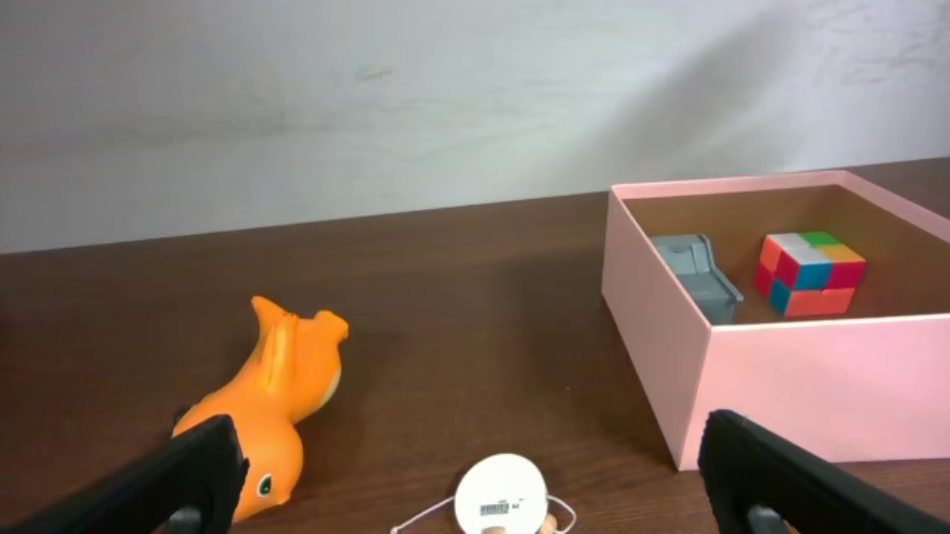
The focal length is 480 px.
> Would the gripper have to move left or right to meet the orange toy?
left
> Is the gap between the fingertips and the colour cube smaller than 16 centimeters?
No
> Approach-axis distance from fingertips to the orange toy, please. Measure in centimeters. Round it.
15
